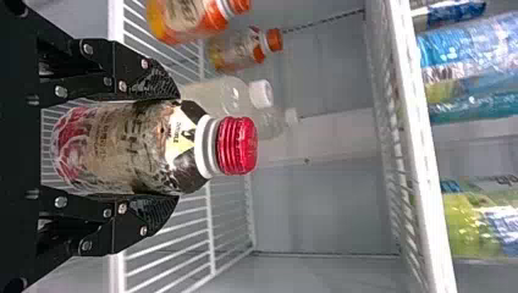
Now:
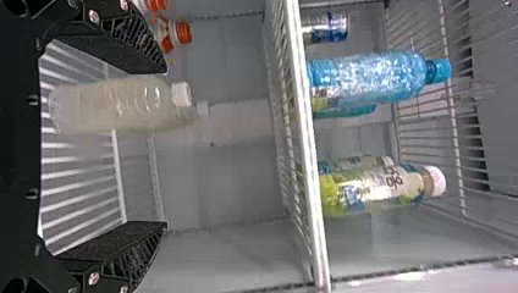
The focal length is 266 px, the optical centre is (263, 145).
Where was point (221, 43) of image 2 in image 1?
[317, 51]
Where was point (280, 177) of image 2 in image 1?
[389, 203]
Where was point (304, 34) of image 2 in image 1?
[416, 17]
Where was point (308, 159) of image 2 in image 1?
[420, 161]
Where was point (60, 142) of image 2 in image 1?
hidden
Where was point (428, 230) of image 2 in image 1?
out of view
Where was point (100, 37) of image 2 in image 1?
moved
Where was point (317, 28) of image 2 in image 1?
[435, 6]
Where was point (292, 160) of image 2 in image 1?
[402, 174]
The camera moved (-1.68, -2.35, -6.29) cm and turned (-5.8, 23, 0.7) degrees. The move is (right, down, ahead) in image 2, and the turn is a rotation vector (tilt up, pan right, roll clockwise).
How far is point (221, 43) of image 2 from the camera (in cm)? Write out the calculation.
In image 1: (317, 51)
Lens distortion: small
Without the rotation = (317, 51) rotated by (5.8, -23, -0.7) degrees = (207, 19)
Disparity in y = 19 - 43 = -24 px
Pixels from centre = 19 - 145 = -126 px
Depth = (focal length * move down - pixels from centre * move ahead) / disparity = (266 * (-2.35) - (-126) * (-6.29)) / (-24) = (-625.1 - 792.54) / (-24) = -1417.64 / (-24) = 59.1 cm
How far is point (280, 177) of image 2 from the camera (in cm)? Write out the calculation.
In image 1: (389, 203)
Lens distortion: small
Without the rotation = (389, 203) rotated by (5.8, -23, -0.7) degrees = (273, 170)
Disparity in x = 273 - 280 = -7 px, too small to triangulate
Depth ~ 60.3 cm
